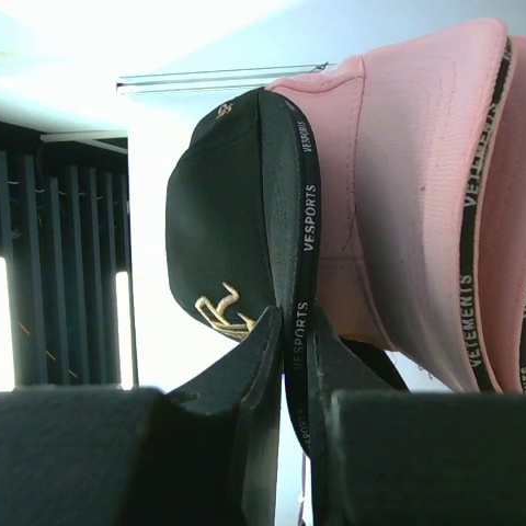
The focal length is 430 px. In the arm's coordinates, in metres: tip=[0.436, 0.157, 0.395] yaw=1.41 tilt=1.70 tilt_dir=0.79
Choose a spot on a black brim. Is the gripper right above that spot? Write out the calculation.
Black brim: at (288, 197)
Spot straight below the gripper: (466, 326)
Gap right in the picture ≈ 0.006 m, after correcting for the viewing angle (in raw pixels, the point is left of the landing spot)
Gap up in the picture ≈ -0.041 m, after correcting for the viewing angle (in raw pixels, the point is above the landing spot)
Picture right, in the arm's axes = (cos(yaw), sin(yaw)) = (cos(1.41), sin(1.41)) = (0.160, 0.987)
Picture up, in the arm's axes = (-sin(yaw), cos(yaw)) = (-0.987, 0.160)
Move = gap right × picture right + gap up × picture up = 0.006 × (0.160, 0.987) + (-0.041) × (-0.987, 0.160) = (0.041, -0.001) m
Target = tip + move = (0.436, 0.157) + (0.041, -0.001) = (0.477, 0.156) m
Length of the move = √(0.041² + (-0.001)²) = 0.041 m
Lined up (within 0.02 m)? 0.041 ≥ 0.02, so no
